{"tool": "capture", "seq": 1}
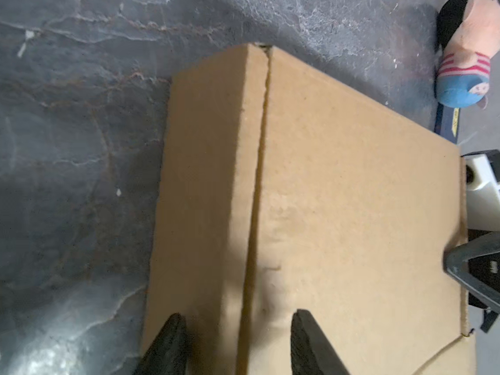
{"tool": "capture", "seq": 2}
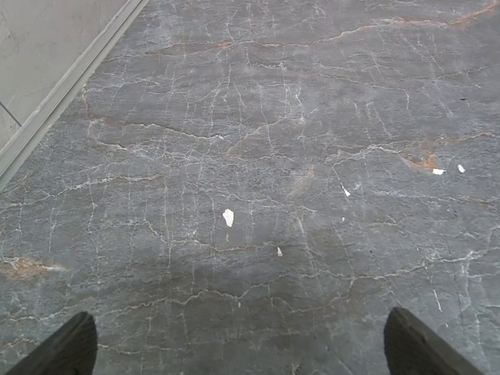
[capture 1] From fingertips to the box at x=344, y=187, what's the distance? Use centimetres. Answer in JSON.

{"value_cm": 7.7}

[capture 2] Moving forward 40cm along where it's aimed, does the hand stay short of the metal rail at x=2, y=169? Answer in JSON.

{"value": false}

